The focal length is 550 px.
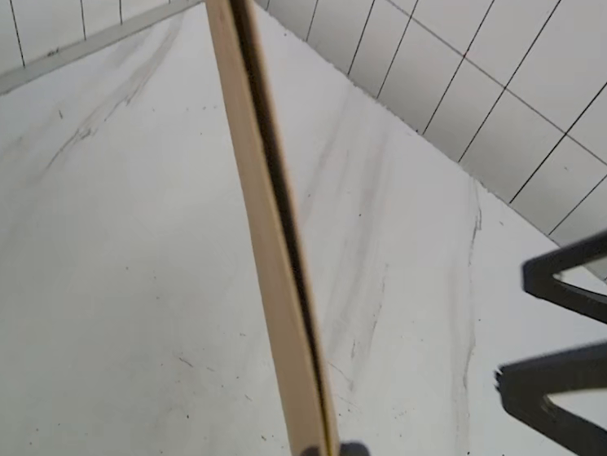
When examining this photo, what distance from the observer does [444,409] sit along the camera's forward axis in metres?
0.496

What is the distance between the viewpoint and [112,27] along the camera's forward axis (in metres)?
0.636

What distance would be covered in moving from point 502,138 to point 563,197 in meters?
0.094

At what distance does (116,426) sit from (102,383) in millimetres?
32

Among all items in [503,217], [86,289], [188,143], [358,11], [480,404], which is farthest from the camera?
[358,11]

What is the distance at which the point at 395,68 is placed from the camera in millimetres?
686

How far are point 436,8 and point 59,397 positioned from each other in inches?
20.27

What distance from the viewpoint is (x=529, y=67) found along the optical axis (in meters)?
0.570

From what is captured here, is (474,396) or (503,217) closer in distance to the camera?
(474,396)

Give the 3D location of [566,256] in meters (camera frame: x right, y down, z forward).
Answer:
(0.124, 0.011, 0.260)

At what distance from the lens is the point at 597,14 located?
49.7cm

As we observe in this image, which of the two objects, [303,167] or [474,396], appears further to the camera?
[303,167]

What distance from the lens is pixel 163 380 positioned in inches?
17.73

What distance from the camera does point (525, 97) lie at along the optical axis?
1.949ft

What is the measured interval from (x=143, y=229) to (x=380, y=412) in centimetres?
25.6

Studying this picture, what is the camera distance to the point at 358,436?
46.7cm

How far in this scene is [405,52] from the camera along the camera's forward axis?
0.661 meters

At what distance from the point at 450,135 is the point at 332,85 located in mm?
162

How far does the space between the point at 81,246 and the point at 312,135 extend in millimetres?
267

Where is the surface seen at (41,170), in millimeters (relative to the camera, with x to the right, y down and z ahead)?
(-245, -53, 515)

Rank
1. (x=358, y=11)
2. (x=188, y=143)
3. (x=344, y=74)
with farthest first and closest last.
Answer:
1. (x=344, y=74)
2. (x=358, y=11)
3. (x=188, y=143)

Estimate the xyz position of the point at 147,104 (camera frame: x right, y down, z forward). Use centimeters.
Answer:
(-16.6, -12.8, 58.3)

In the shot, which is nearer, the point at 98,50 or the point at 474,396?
the point at 474,396
